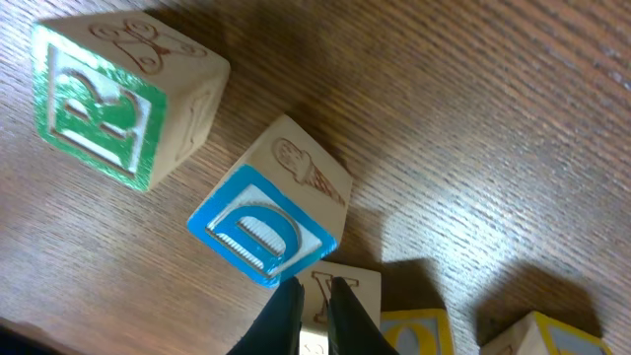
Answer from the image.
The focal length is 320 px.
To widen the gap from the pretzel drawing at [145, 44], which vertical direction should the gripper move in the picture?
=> Down
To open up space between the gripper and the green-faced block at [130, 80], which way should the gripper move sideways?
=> Right
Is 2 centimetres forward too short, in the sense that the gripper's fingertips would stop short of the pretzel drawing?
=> No
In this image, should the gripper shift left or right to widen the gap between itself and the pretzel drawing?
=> Right
